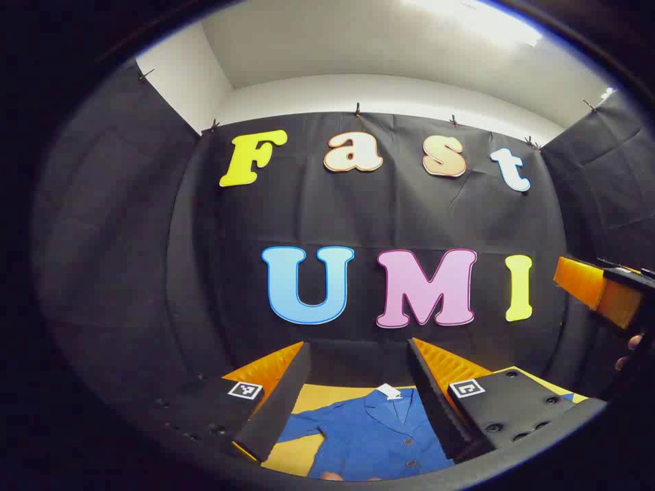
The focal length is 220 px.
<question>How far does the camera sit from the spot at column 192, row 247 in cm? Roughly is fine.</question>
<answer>82 cm or so.</answer>
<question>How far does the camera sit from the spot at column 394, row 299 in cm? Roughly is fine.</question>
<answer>72 cm or so.</answer>
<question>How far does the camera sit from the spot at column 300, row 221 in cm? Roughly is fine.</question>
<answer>81 cm or so.</answer>
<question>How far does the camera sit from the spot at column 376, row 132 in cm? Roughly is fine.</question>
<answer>84 cm or so.</answer>
